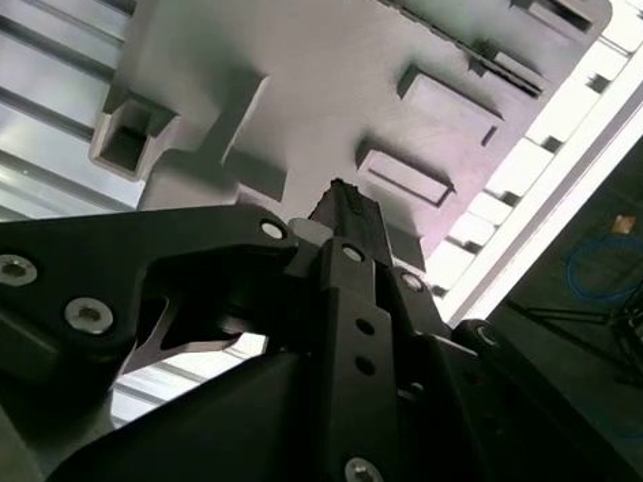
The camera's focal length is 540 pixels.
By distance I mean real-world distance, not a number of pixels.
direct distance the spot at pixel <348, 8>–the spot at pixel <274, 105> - 64 mm.
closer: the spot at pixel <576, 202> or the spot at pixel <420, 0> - The spot at pixel <420, 0>.
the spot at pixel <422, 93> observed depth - 285 mm.
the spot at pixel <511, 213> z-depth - 341 mm.
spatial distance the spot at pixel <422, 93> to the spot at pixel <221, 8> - 113 mm.
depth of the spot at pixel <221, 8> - 276 mm.
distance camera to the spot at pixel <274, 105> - 301 mm.
